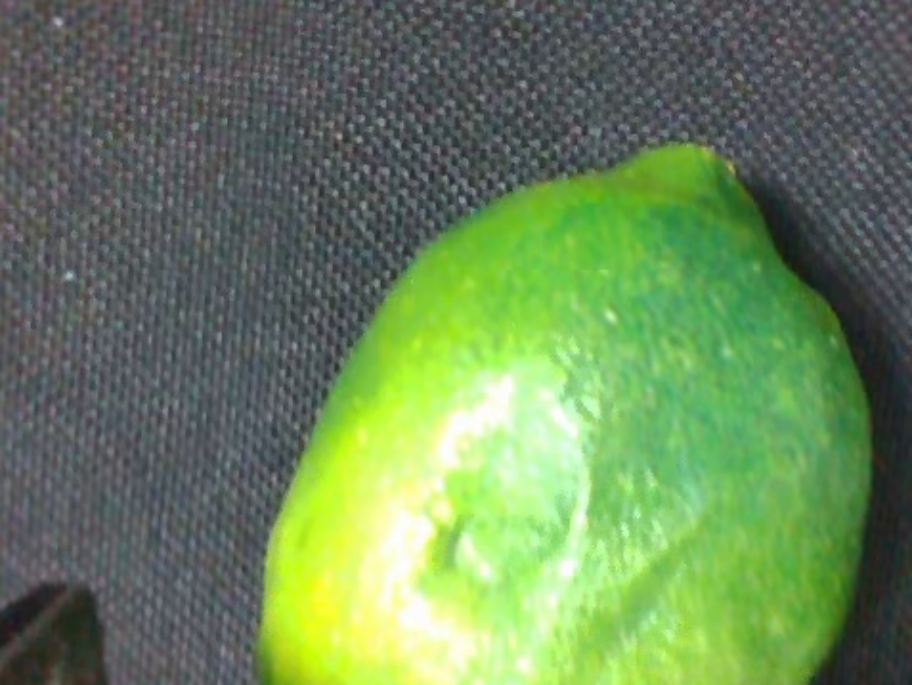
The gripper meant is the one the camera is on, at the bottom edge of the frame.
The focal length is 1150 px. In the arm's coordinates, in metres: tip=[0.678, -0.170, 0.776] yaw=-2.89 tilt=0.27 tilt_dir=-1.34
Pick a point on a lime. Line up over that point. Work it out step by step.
Lime: at (561, 561)
Spot straight below the gripper: (549, 664)
Offset right in the picture ≈ 0.001 m
Offset up in the picture ≈ 0.014 m
Picture right, in the arm's axes = (cos(yaw), sin(yaw)) = (cos(-2.89), sin(-2.89)) = (-0.969, -0.249)
Picture up, in the arm's axes = (-sin(yaw), cos(yaw)) = (0.249, -0.969)
Move = offset right * picture right + offset up * picture up = 0.001 * (-0.969, -0.249) + 0.014 * (0.249, -0.969) = (0.003, -0.014) m
Goal = tip + move = (0.678, -0.170) + (0.003, -0.014) = (0.681, -0.184) m
Length of the move = sqrt(0.003^2 + (-0.014)^2) = 0.014 m
Already lined up (within 0.02 m)? 0.014 < 0.02, so yes
